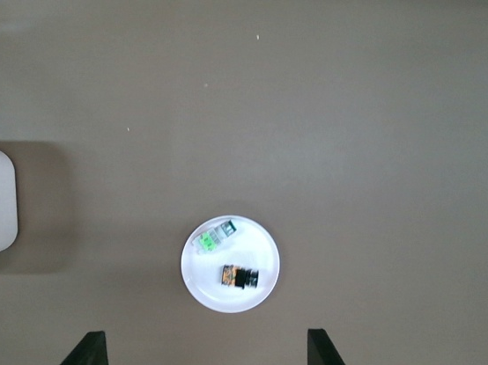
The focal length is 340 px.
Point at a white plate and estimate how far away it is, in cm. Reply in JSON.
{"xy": [251, 248], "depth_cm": 65.2}
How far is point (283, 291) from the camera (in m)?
0.66
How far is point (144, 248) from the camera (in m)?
0.66
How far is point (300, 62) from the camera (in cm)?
62.5
